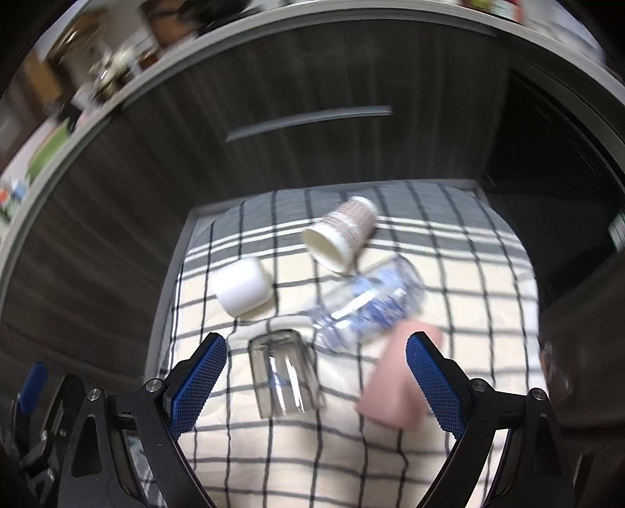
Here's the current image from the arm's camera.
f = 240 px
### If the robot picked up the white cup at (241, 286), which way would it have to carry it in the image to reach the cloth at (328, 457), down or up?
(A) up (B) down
(B)

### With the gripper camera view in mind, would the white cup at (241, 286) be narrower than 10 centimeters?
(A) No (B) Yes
(B)

